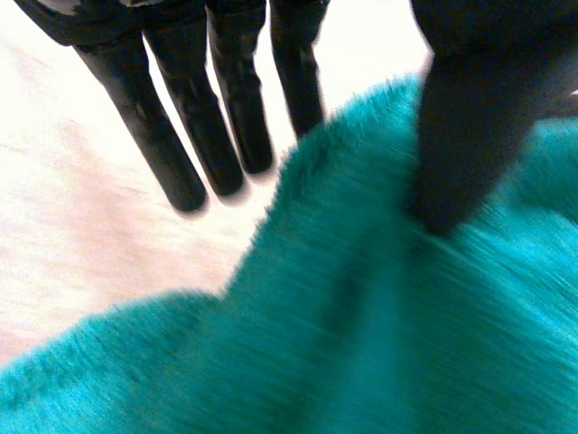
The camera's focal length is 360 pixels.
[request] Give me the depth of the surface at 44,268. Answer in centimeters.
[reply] Depth: 53.4 centimeters.
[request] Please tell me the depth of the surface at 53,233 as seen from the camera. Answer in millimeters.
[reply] 550 millimeters, roughly.
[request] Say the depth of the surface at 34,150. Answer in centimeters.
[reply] 56.7 centimeters.
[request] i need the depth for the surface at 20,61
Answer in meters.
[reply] Around 0.589 meters.
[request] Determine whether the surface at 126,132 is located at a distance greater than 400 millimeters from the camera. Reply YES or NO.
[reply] YES
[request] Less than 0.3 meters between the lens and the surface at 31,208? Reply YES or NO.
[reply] NO
